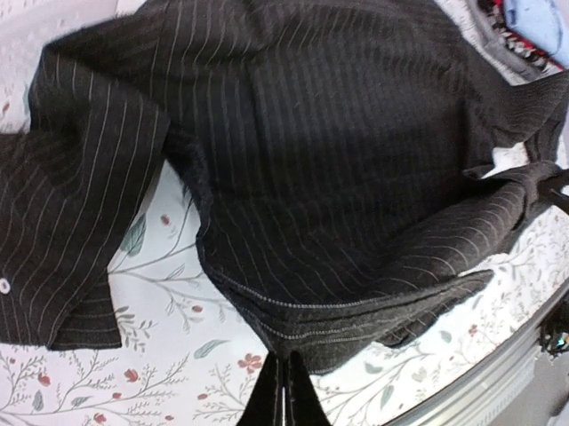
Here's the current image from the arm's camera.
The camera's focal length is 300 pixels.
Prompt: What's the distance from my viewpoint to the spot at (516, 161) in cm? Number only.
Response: 37

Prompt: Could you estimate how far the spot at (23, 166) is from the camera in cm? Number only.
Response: 16

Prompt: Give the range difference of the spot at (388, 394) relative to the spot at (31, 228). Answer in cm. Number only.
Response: 11

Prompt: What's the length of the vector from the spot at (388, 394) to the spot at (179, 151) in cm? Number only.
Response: 31

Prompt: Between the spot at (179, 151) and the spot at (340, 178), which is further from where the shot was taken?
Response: spot at (340, 178)

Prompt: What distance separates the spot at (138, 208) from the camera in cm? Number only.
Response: 20

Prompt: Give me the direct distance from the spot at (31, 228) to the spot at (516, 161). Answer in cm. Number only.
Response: 59

